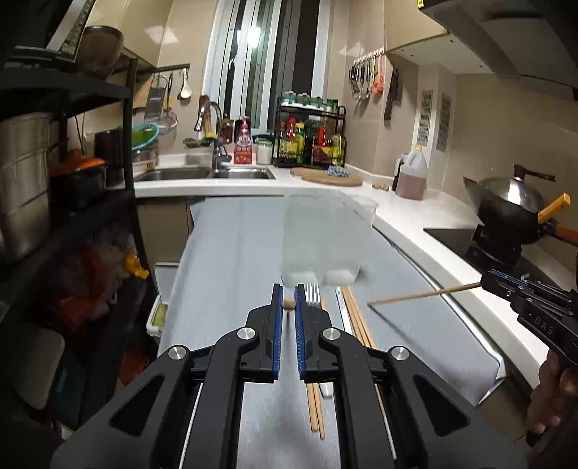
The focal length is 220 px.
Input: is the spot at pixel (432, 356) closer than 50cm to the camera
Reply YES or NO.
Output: YES
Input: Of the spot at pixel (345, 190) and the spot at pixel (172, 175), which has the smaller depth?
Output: spot at pixel (345, 190)
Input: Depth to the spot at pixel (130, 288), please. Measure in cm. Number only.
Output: 71.0
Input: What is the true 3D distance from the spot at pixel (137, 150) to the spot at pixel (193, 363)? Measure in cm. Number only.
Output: 124.5
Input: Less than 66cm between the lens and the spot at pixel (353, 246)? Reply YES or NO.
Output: YES
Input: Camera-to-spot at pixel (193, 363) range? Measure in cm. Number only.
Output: 6.0
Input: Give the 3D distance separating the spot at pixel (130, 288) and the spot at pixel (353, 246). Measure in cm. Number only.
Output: 84.7
